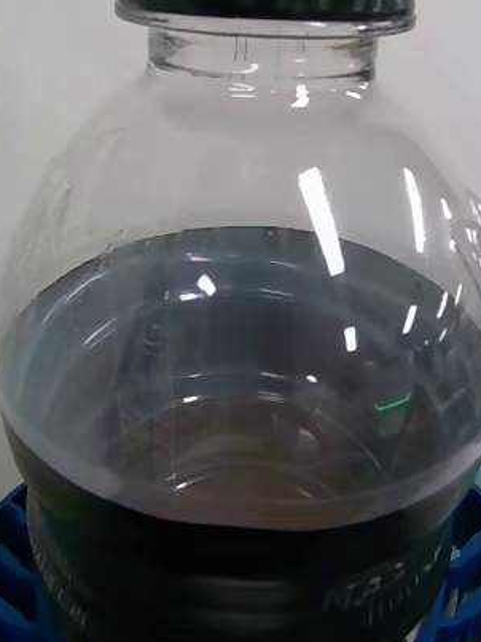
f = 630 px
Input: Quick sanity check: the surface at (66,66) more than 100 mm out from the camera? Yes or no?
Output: Yes.
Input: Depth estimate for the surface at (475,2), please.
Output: Approx. 256 mm.
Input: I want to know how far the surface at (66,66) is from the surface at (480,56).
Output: Approx. 196 mm.
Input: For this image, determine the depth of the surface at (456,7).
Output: Approx. 250 mm.
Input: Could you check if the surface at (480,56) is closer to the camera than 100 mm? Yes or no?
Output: No.
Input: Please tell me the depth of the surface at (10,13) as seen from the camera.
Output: Approx. 154 mm.
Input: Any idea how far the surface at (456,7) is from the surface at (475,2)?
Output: Approx. 13 mm.
